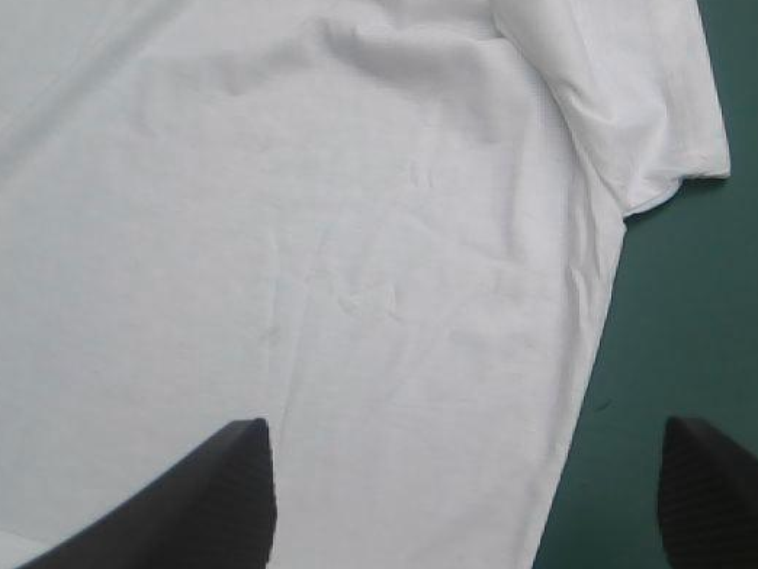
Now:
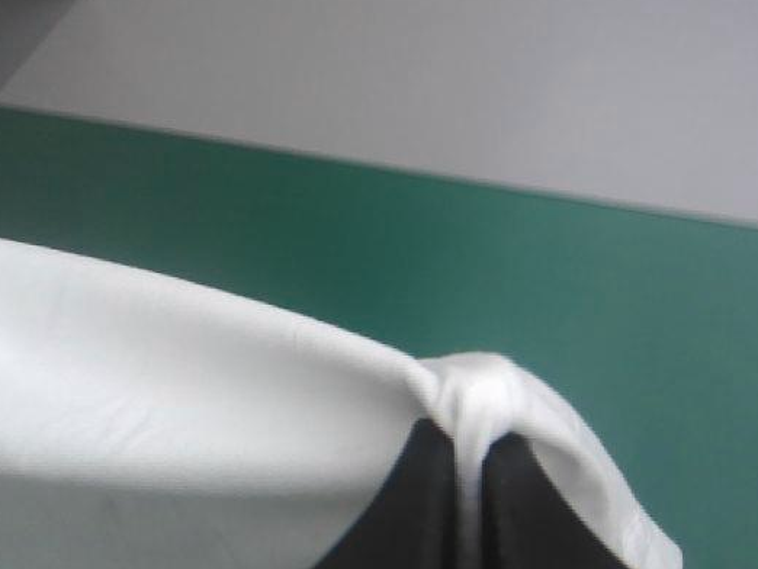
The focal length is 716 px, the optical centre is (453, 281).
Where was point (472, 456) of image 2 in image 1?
moved
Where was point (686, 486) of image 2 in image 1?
out of view
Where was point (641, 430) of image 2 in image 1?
out of view
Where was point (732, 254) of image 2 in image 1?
out of view
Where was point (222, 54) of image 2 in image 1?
out of view
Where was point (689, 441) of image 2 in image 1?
out of view
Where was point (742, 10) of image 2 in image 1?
out of view
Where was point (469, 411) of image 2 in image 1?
moved
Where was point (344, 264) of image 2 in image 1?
out of view
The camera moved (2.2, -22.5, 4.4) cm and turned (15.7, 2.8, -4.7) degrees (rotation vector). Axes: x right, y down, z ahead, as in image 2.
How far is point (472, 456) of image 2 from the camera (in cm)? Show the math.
Match in image 1: it moved, so can't triangulate
Depth by eye ≈ 10.5 cm
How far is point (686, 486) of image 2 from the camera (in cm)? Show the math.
Match in image 1: out of view, so can't triangulate
Depth by eye ≈ 44.6 cm
